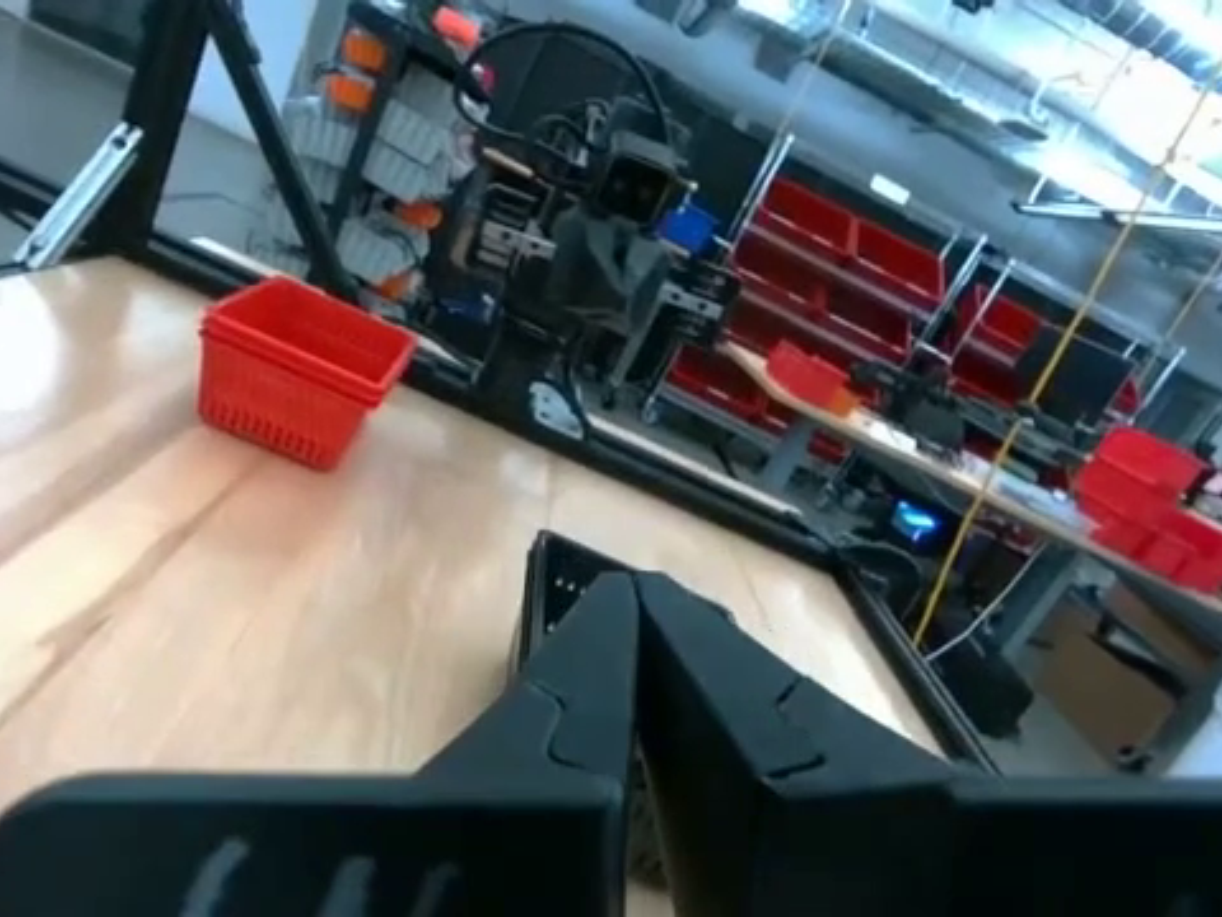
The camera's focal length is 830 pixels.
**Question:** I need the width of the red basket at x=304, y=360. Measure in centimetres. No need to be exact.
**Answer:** ~10 cm

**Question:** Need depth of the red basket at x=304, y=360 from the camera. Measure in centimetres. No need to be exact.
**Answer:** ~47 cm

